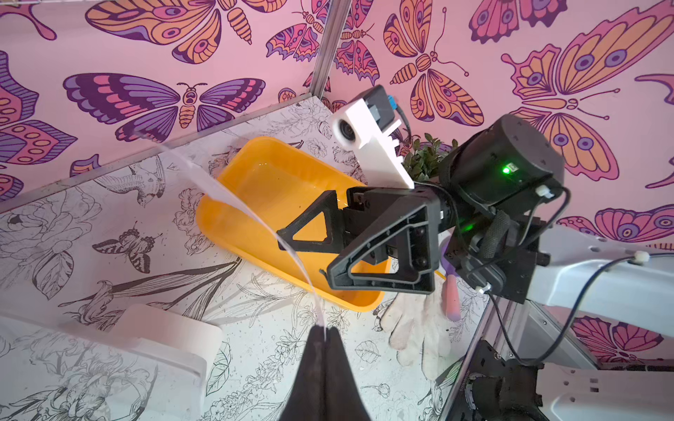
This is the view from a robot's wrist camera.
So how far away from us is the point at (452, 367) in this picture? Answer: The depth is 46.4 centimetres.
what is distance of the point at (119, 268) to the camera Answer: It's 38.2 centimetres away.
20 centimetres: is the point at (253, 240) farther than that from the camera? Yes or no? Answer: Yes.
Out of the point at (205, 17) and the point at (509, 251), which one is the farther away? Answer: The point at (205, 17) is the farther one.
